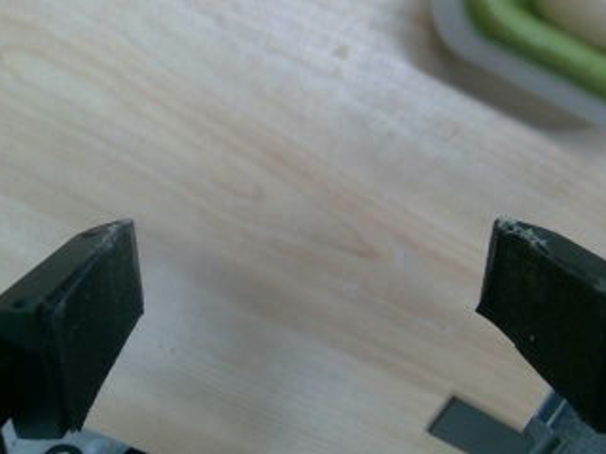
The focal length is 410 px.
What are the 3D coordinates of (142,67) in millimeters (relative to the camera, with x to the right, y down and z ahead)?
(-57, -57, 144)

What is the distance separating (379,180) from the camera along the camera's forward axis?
0.16 m

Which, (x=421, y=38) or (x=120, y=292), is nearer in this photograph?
(x=120, y=292)

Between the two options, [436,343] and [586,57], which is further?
[436,343]

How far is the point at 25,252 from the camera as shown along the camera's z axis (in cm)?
15.5

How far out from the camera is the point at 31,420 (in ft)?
0.21

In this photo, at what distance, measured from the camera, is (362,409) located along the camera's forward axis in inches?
6.97

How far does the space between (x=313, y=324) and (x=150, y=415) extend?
0.264 ft

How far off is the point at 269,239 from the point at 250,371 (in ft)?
0.19

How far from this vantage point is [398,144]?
0.15m

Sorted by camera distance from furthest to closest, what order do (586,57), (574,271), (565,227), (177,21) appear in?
(565,227) → (177,21) → (586,57) → (574,271)

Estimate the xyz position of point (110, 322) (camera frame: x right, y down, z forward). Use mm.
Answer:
(-40, 20, 83)

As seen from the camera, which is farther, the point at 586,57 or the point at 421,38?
the point at 421,38

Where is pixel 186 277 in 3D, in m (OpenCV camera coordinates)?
(-0.046, 0.020, 0.160)

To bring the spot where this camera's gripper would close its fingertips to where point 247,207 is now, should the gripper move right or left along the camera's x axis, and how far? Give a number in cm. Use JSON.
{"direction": "left", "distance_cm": 2.6}

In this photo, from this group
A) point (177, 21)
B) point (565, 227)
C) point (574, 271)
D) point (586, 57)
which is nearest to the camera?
point (574, 271)

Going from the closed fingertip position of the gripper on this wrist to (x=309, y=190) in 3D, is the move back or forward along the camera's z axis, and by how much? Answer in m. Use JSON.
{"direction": "forward", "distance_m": 0.044}

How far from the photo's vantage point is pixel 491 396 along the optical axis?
0.18 meters

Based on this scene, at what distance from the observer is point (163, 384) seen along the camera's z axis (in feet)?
0.56

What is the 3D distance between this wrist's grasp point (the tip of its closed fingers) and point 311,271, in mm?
51

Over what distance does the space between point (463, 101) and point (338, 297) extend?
8.8cm

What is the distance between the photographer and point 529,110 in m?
0.15

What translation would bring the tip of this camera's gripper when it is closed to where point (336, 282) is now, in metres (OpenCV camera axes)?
(0.008, 0.014, 0.052)

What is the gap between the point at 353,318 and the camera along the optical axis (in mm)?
168

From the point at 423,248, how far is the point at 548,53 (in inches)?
3.03

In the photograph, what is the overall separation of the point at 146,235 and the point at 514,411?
0.17 meters

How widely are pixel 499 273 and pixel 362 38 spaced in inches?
3.77
